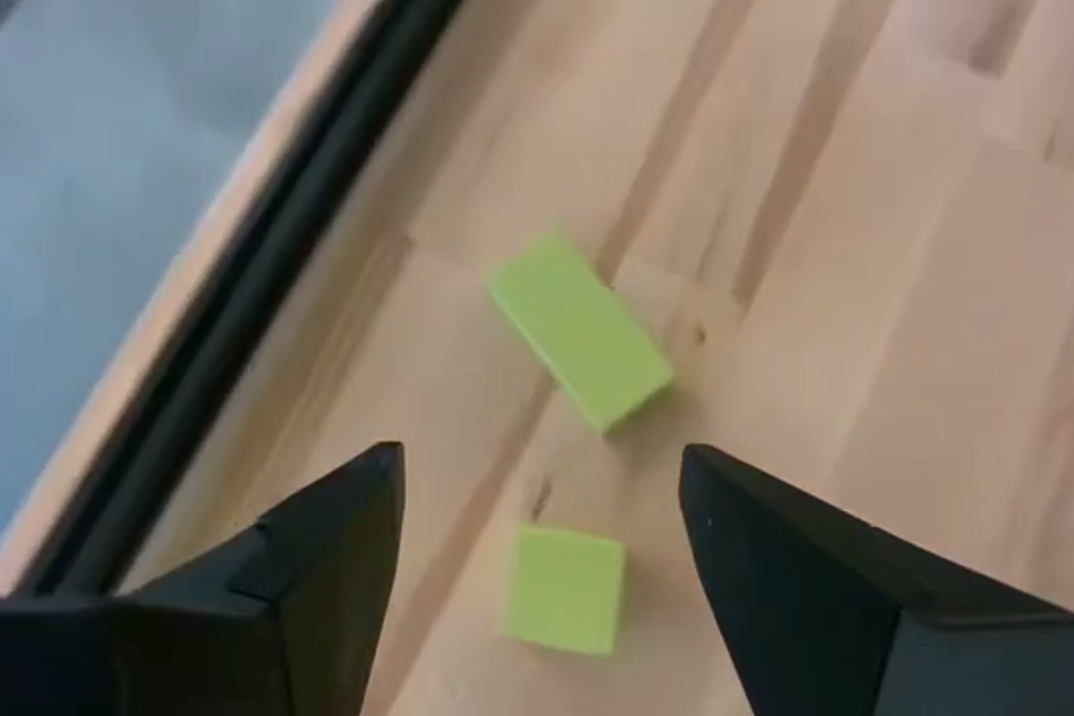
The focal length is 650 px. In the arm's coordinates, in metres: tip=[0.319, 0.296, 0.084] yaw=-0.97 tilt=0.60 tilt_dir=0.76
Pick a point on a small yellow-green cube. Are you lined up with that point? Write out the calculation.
Small yellow-green cube: at (565, 589)
Where the gripper would land, going straight down: (561, 496)
Offset right in the picture ~ 0.001 m
Offset up in the picture ~ -0.025 m
Picture right, in the arm's axes = (cos(yaw), sin(yaw)) = (cos(-0.97), sin(-0.97)) = (0.565, -0.825)
Picture up, in the arm's axes = (-sin(yaw), cos(yaw)) = (0.825, 0.565)
Move = offset right * picture right + offset up * picture up = 0.001 * (0.565, -0.825) + (-0.025) * (0.825, 0.565) = (-0.020, -0.015) m
Goal = tip + move = (0.319, 0.296) + (-0.020, -0.015) = (0.299, 0.281) m
Distance to move = sqrt((-0.020)**2 + (-0.015)**2) = 0.025 m
Lined up (within 0.02 m)? 0.025 >= 0.02, so no
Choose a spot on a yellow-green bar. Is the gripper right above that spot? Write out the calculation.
Yellow-green bar: at (579, 358)
Where the gripper would land, going straight down: (561, 496)
Offset right in the picture ~ 0.006 m
Offset up in the picture ~ 0.041 m
Picture right, in the arm's axes = (cos(yaw), sin(yaw)) = (cos(-0.97), sin(-0.97)) = (0.565, -0.825)
Picture up, in the arm's axes = (-sin(yaw), cos(yaw)) = (0.825, 0.565)
Move = offset right * picture right + offset up * picture up = 0.006 * (0.565, -0.825) + 0.041 * (0.825, 0.565) = (0.037, 0.018) m
Goal = tip + move = (0.319, 0.296) + (0.037, 0.018) = (0.356, 0.314) m
Distance to move = sqrt(0.037**2 + 0.018**2) = 0.041 m
Lined up (within 0.02 m)? 0.041 >= 0.02, so no
